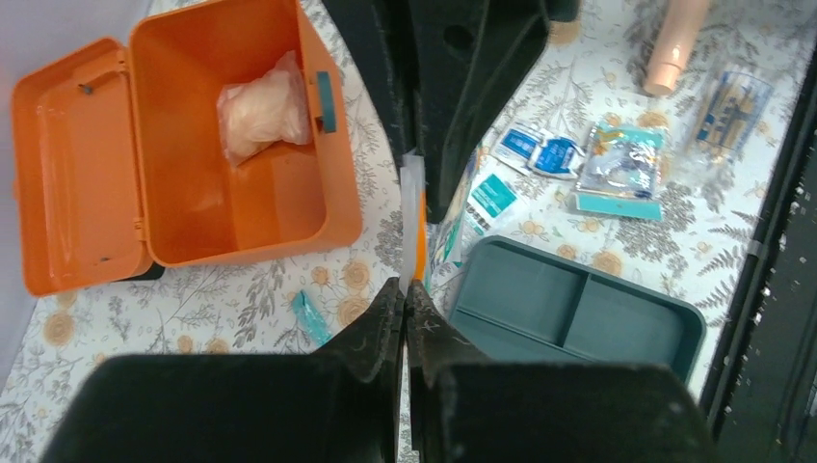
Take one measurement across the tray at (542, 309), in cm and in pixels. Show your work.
Real size: about 21.6 cm
Edges: (462, 285), (691, 365)
Apparent size = sqrt((691 - 462)^2 + (365 - 285)^2) = 243 px
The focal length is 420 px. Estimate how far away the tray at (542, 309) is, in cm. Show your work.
Distance from the camera = focal length * real size / apparent size = 420 * 21.6 / 243 = 37.3 cm
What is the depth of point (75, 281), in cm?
37.4
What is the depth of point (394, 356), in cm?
8.0
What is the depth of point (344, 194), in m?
0.373
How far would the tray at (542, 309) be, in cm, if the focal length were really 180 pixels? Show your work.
Distance from the camera = focal length * real size / apparent size = 180 * 21.6 / 243 = 16.0 cm
